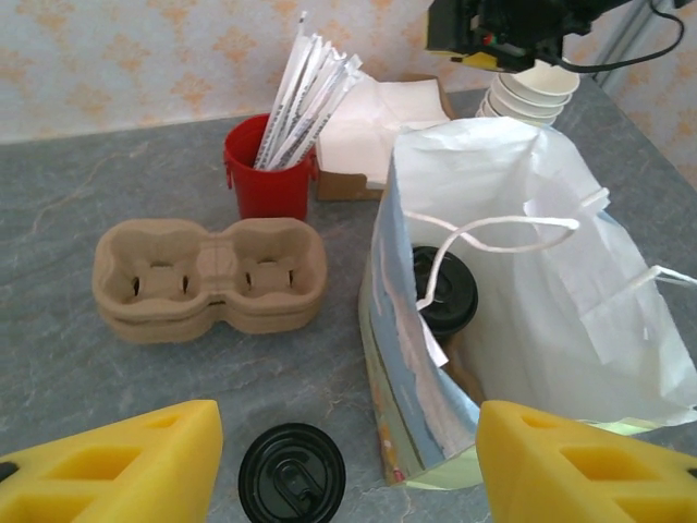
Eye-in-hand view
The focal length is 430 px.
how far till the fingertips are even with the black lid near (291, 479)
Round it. 18 centimetres
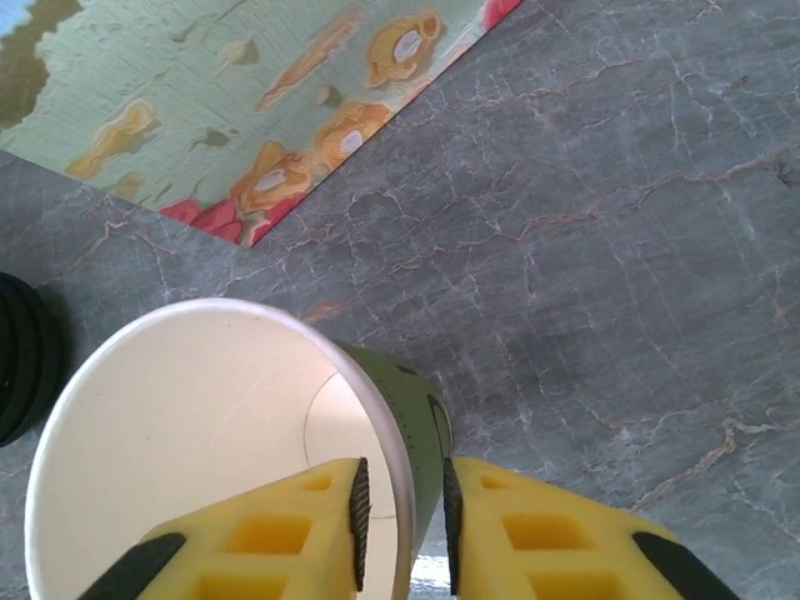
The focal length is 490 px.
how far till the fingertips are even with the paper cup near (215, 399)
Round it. 4 centimetres
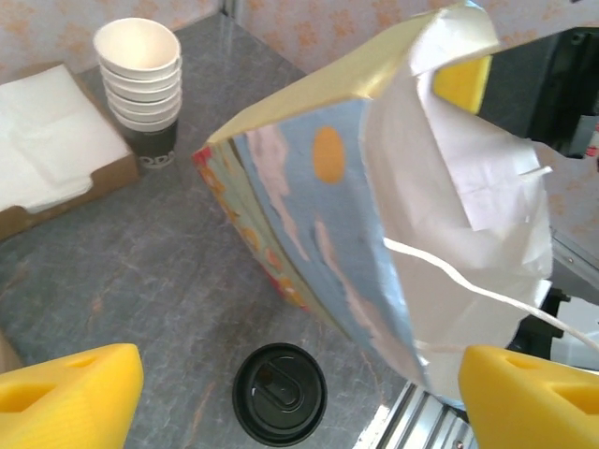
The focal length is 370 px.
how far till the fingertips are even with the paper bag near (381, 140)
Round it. 22 centimetres
